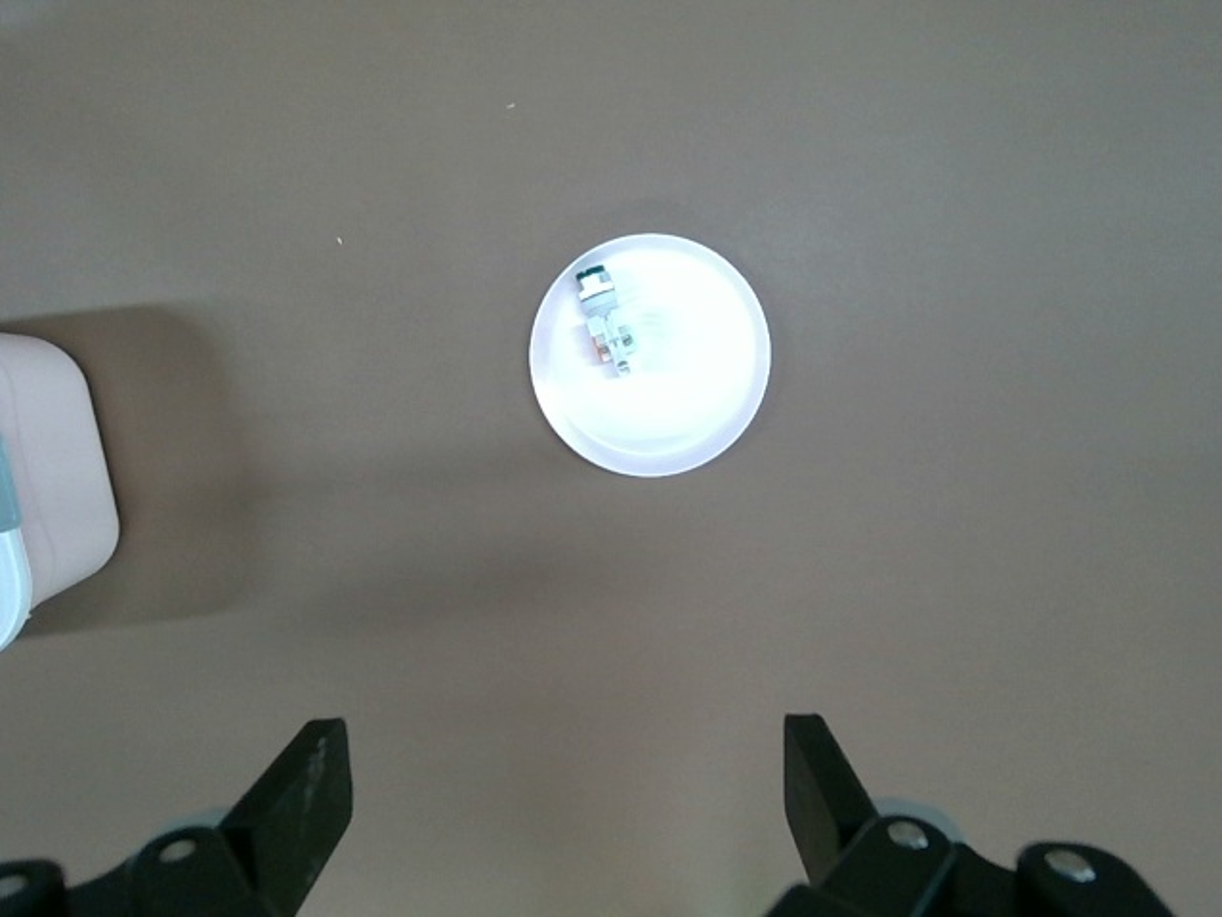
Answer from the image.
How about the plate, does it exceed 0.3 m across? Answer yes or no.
No.
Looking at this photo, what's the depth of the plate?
0.59 m.
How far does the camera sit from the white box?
0.53 m.
